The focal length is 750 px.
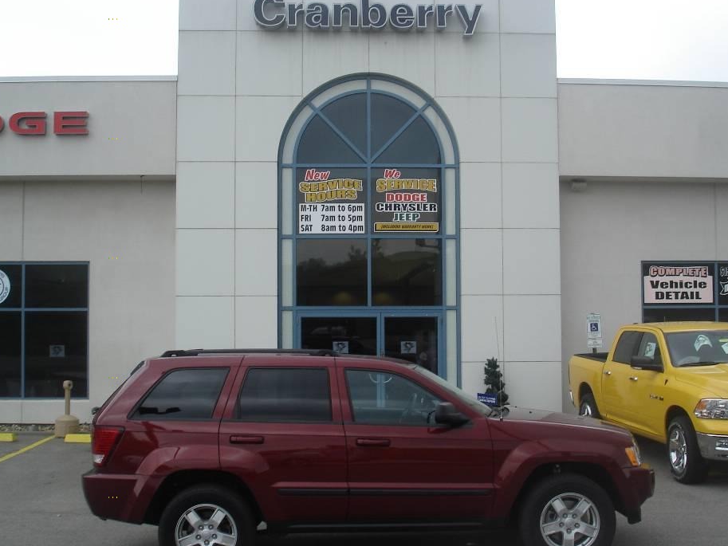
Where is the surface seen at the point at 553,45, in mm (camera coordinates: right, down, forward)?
(3529, -4241, 14115)

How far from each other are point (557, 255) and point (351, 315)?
3.96m

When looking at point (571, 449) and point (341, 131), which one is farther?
point (341, 131)

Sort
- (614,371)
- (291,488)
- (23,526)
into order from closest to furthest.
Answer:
1. (291,488)
2. (23,526)
3. (614,371)

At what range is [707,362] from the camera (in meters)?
9.79

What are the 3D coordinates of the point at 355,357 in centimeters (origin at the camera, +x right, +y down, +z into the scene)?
(-8, 72, 643)

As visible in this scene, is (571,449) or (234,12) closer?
(571,449)

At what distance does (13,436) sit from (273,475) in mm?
8795

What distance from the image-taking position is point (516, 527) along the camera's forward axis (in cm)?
628

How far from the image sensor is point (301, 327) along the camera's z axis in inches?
539

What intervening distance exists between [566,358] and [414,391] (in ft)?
30.2

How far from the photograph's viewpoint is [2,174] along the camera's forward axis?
14.1 m

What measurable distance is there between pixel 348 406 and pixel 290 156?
8.57 metres

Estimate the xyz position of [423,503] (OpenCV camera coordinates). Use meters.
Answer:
(0.47, 1.82, 5.93)

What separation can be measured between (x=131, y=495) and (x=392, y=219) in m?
8.76

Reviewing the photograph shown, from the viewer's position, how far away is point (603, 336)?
14.8 meters

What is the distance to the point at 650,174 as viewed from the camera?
1445 cm

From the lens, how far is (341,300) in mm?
13733

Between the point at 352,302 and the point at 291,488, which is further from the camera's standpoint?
the point at 352,302

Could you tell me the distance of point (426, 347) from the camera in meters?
13.8

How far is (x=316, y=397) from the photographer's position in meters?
6.17

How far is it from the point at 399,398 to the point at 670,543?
9.66ft

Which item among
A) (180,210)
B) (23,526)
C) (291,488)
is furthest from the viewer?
(180,210)
